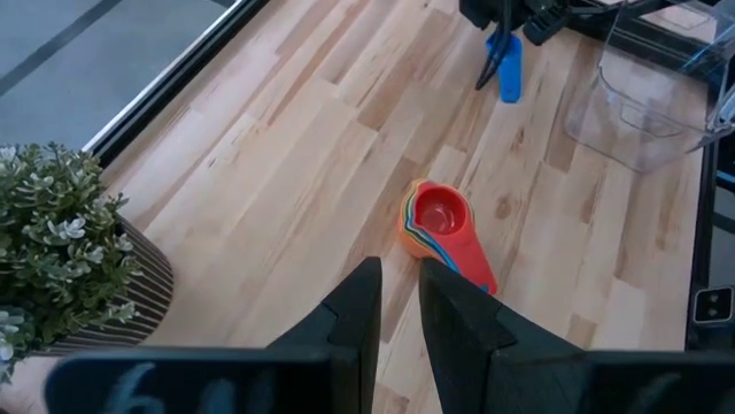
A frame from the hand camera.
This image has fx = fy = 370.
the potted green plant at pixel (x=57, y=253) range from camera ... 24 cm
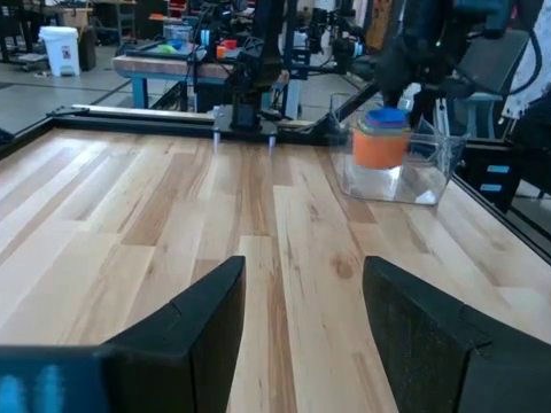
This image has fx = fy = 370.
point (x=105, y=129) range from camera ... 72 cm
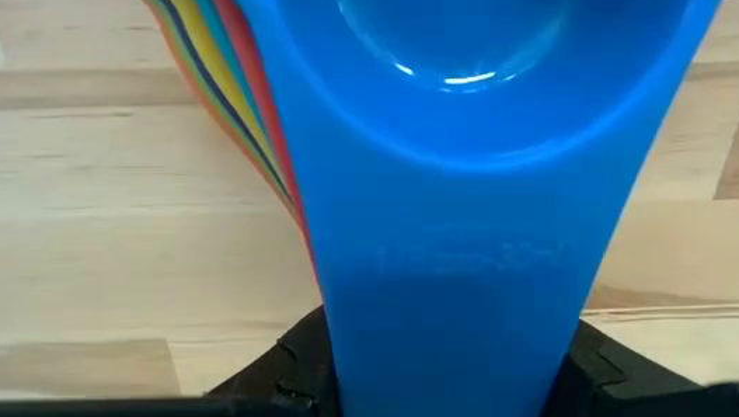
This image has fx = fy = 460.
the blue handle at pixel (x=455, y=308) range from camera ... 7 cm
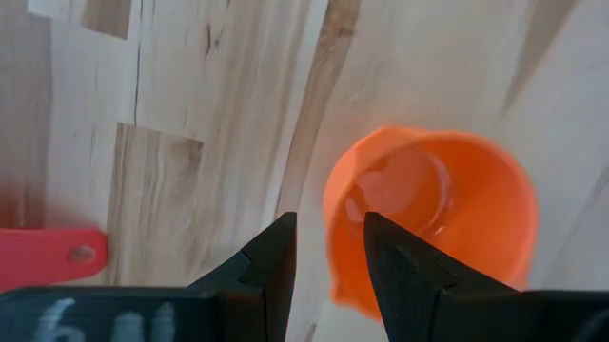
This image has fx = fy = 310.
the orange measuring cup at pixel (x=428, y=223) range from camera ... 17 cm
